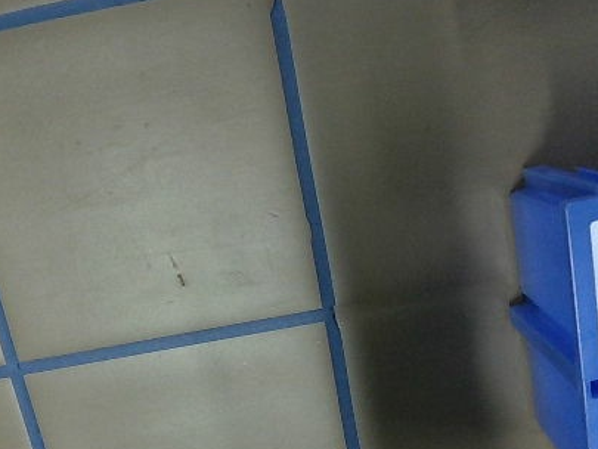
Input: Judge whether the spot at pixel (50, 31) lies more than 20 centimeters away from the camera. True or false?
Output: True.
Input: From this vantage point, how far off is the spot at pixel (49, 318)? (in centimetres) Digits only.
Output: 49.3
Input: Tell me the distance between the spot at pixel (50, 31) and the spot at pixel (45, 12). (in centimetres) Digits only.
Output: 1.2
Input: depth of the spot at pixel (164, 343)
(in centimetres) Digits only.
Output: 49.6
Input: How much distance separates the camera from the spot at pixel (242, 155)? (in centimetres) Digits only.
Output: 47.2
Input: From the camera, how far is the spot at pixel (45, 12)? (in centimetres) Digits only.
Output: 45.7
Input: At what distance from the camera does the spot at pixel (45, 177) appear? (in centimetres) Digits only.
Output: 47.6
